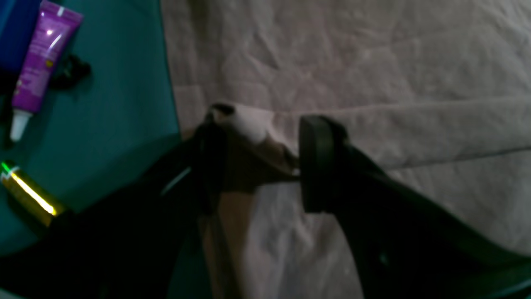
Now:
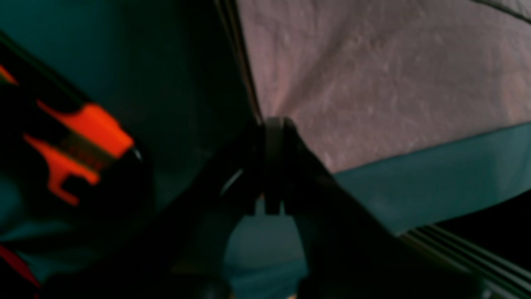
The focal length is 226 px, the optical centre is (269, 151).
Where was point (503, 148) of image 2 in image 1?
out of view
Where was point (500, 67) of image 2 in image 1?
out of view
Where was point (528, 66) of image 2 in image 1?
out of view
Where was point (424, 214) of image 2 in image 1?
out of view
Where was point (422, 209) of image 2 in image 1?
out of view
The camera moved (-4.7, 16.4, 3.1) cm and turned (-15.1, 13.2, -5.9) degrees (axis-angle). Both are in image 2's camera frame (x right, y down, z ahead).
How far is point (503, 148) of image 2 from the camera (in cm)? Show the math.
In image 1: out of view, so can't triangulate
Depth ≈ 19.9 cm
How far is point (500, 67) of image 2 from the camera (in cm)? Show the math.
In image 1: out of view, so can't triangulate
Depth ≈ 18.0 cm
